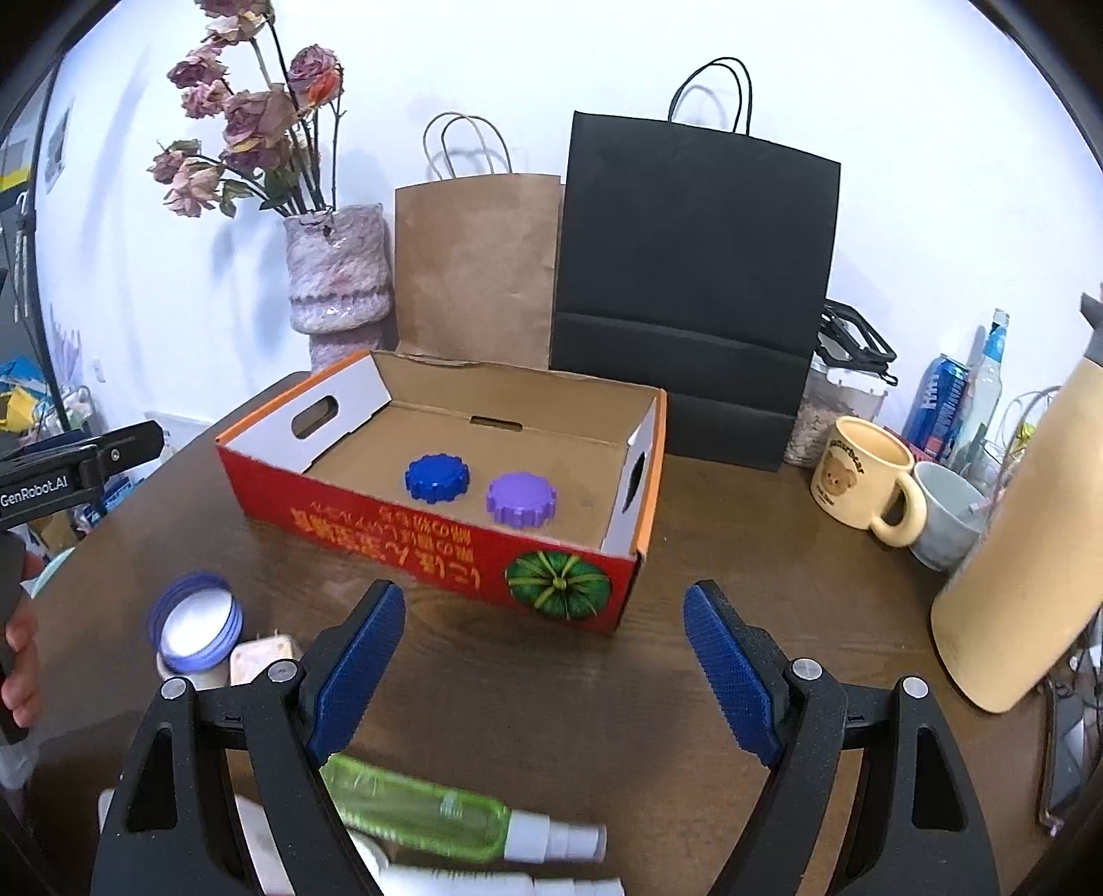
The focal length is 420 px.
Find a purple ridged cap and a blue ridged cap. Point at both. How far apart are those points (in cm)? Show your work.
Purple ridged cap: pixel (521, 500), depth ≈ 30.9 cm
Blue ridged cap: pixel (436, 477), depth ≈ 32.8 cm
Gap in the image plane ≈ 7.0 cm
Depth gap = 32.8 - 30.9 = 1.9 cm
Distance = √(gap in the image plane² + depth gap²) = √(7.0² + 1.9²) = 7.3 cm
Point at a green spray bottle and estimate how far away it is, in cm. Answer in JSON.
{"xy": [442, 821], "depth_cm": 12.0}
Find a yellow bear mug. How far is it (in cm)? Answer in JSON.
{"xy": [859, 480], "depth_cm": 30.3}
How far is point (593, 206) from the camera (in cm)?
31.7
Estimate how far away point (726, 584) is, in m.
0.27
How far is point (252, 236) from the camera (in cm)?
48.6
